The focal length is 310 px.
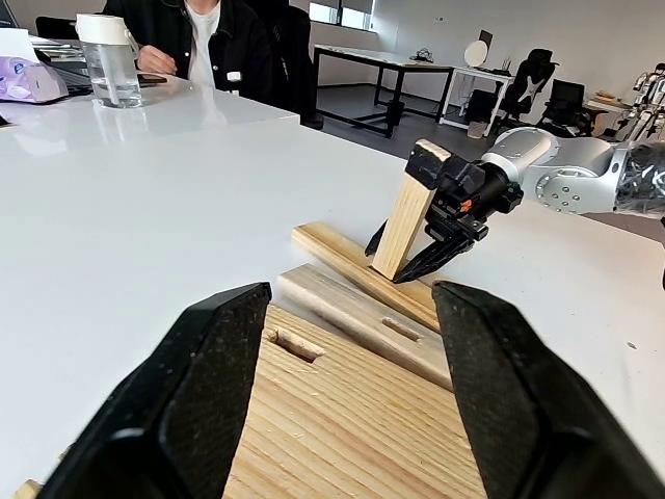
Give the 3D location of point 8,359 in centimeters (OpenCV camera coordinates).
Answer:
(-20.9, 5.6, 19.4)

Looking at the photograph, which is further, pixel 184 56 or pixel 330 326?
pixel 184 56

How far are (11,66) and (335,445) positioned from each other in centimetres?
83.8

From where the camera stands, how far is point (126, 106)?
0.631m

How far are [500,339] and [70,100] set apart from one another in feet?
2.914

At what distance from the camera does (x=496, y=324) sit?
6.7 cm

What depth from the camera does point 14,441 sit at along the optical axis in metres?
0.159

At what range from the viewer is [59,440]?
16.4cm

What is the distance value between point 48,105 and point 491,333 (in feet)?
2.811

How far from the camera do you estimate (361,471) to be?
0.492 feet

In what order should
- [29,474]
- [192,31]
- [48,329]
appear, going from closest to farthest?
[29,474] < [48,329] < [192,31]

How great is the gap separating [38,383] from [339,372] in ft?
0.589

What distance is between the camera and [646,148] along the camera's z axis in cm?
26.0

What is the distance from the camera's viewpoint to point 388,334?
22.8 centimetres

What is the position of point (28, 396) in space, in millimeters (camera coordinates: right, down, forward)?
(-180, 73, 178)

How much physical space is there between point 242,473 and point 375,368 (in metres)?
0.092

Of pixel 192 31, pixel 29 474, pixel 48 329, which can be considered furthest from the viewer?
pixel 192 31

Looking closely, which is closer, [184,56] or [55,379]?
[55,379]

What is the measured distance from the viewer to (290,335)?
8.15 inches

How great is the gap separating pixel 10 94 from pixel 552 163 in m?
0.881

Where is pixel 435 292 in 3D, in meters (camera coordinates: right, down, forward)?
(0.030, 0.007, 0.098)

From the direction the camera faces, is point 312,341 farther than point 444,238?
No

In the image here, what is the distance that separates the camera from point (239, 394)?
0.077 meters
